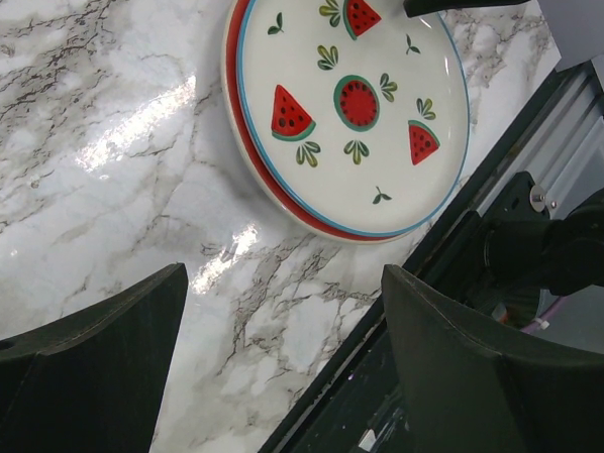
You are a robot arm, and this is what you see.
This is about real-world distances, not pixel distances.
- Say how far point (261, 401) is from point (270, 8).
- approximately 26.0 centimetres
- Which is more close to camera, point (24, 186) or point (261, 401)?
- point (24, 186)
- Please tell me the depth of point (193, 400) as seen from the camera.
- approximately 24.5 centimetres
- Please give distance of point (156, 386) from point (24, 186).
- approximately 14.8 centimetres
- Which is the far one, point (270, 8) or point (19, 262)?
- point (270, 8)
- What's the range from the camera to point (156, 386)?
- approximately 12.1 centimetres
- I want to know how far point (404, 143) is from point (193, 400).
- approximately 23.8 centimetres
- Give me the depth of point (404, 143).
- approximately 31.2 centimetres
